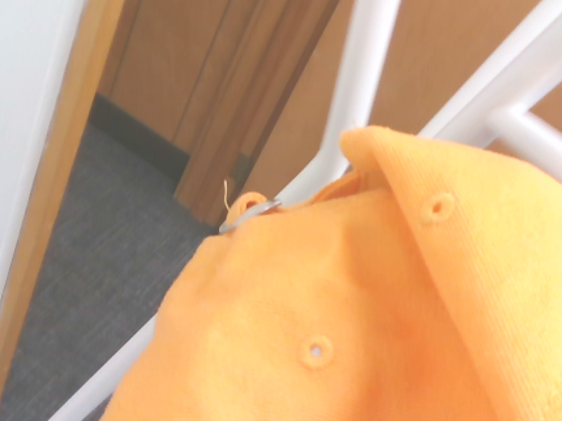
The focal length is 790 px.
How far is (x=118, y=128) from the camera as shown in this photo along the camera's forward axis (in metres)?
2.111

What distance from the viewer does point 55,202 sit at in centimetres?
90.3

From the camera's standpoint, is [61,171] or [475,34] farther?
[475,34]

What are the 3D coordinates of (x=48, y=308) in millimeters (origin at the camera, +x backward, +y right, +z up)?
(-1716, -487, -206)

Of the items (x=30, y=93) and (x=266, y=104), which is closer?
(x=30, y=93)

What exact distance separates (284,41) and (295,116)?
0.580 ft

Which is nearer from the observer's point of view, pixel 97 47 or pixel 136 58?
pixel 97 47

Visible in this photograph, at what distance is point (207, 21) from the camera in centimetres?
181.9

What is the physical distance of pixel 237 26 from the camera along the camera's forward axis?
1778 mm

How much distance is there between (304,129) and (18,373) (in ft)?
2.558

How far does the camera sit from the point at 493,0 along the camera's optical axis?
4.853 feet

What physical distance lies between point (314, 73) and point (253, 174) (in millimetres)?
328

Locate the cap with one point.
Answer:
(398, 383)

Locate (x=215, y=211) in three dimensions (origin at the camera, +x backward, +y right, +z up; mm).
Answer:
(-2031, -166, -3)

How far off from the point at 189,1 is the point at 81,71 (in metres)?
1.109

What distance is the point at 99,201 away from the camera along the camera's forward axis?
1.972 m

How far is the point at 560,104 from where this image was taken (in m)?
1.630

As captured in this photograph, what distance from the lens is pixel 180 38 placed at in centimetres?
187.5
